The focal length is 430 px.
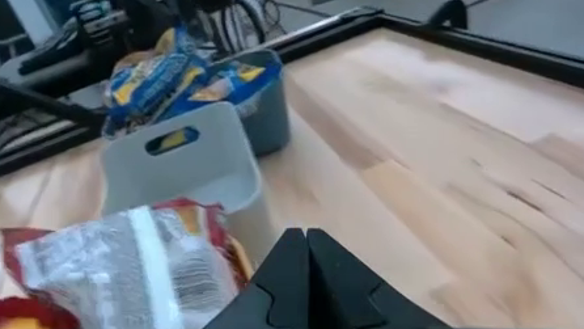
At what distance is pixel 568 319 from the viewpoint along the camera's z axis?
0.229m

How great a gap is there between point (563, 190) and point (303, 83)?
387mm

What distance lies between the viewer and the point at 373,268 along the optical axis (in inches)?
11.53

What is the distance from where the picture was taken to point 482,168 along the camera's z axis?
35.6 cm

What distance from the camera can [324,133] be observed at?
0.480 m

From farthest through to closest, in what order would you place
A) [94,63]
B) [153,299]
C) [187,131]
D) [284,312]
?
[94,63]
[187,131]
[153,299]
[284,312]

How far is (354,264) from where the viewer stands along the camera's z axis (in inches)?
3.31

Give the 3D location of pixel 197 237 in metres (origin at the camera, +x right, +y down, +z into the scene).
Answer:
(-0.043, 0.033, 0.188)

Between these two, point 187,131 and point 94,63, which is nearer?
point 187,131

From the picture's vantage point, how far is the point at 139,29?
1.617 ft

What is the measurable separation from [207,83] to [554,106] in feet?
1.099

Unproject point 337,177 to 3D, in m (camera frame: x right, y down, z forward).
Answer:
(0.041, 0.012, 0.399)

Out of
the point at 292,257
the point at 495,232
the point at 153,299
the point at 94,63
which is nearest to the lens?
the point at 292,257

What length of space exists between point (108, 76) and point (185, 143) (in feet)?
2.262

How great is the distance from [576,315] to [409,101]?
0.300 metres

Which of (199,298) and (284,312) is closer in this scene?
(284,312)

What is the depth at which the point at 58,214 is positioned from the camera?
48.7 centimetres

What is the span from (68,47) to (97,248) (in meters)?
1.037

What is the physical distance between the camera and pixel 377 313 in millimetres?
64

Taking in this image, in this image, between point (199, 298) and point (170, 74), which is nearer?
point (199, 298)

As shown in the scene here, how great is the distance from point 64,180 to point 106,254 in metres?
0.480

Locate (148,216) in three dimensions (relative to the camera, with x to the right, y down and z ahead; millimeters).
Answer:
(-67, 24, 192)

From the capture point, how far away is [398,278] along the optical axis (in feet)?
0.917
